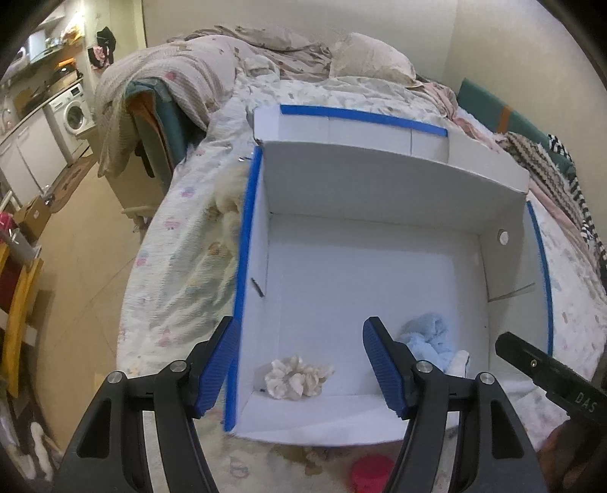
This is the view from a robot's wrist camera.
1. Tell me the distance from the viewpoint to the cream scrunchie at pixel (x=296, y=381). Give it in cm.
Roughly 19.9 cm
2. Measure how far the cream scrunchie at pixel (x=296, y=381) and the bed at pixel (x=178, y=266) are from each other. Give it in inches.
Roughly 8.1 in
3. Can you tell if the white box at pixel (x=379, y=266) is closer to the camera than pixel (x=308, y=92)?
Yes
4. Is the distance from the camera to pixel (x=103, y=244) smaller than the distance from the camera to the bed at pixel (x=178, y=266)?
No
